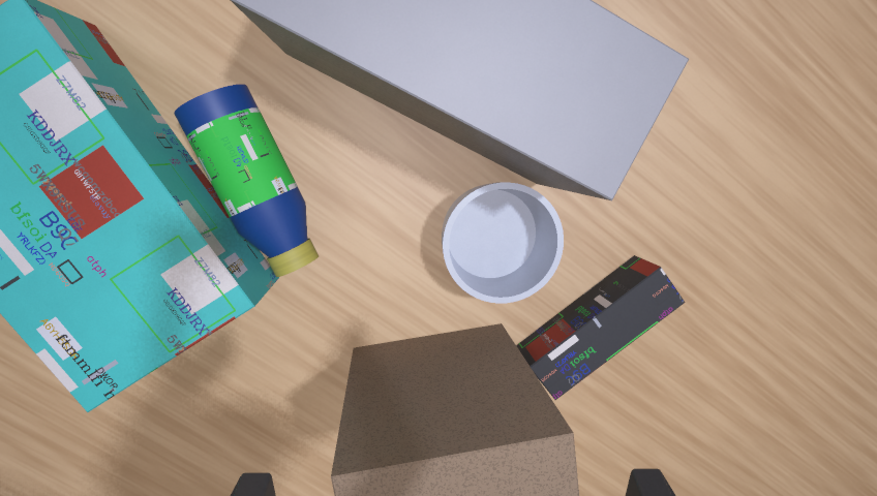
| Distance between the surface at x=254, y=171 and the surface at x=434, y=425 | 17.6 cm |
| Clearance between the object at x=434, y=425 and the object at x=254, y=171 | 7.4 cm |
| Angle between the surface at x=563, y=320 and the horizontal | 90 degrees |
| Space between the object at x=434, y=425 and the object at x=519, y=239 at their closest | 2.9 cm |
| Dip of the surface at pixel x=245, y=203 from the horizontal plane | 12 degrees |
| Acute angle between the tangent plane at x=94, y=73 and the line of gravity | 0 degrees |
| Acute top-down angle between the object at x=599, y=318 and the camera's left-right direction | 38 degrees |
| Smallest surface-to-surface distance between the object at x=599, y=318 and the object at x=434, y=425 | 0.8 cm |
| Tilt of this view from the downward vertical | 12 degrees |
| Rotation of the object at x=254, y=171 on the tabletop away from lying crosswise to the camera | 66 degrees |
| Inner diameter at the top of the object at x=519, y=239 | 7.0 cm |
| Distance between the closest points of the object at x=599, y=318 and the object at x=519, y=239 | 4.1 cm |
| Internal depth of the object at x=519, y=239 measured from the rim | 3.8 cm |
